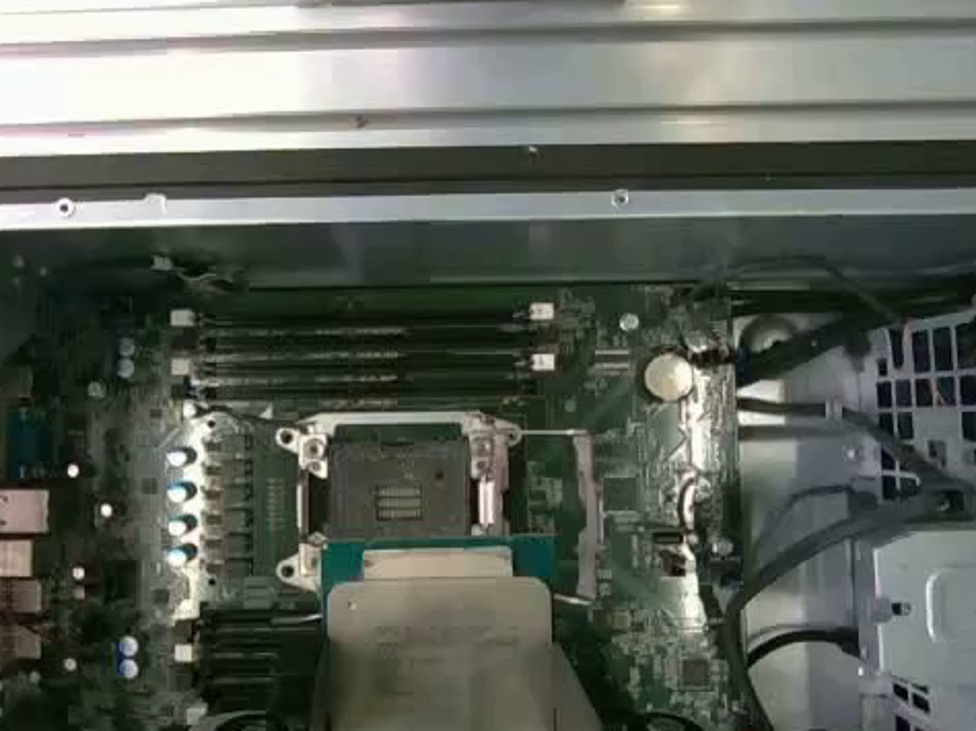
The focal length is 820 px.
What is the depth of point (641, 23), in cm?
38.0
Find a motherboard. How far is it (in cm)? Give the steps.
Location: (153, 416)
Opposite edges: (47, 521), (737, 508)
Size in pixels = sqrt((737 - 47)^2 + (521 - 508)^2) = 690 px
Physical size: about 28.2 cm
Distance = focal length * physical size / size in pixels = 820 * 28.2 / 690 = 33.5 cm
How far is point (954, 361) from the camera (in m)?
0.297
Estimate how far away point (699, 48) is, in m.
0.379
